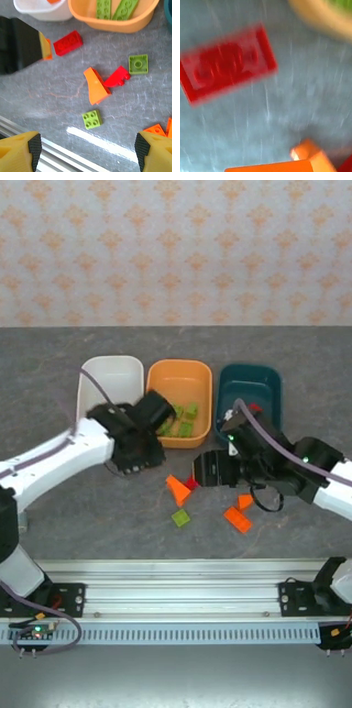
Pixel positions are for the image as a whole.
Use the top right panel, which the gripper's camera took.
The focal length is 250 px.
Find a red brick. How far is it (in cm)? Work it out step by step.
Pixel: (223, 62)
Edge pixels: (180, 83), (271, 47)
Span in pixels = sqrt((271 - 180)^2 + (83 - 47)^2) = 98 px
Actual span: about 6.4 cm
Distance = focal length * actual span / span in pixels = 250 * 6.4 / 98 = 16.3 cm
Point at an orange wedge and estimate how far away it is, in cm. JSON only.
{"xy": [322, 167], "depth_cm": 18.1}
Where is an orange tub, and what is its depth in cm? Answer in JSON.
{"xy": [319, 13], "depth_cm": 12.7}
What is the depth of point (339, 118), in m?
0.209
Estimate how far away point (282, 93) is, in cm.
19.7
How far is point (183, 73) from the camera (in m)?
0.160
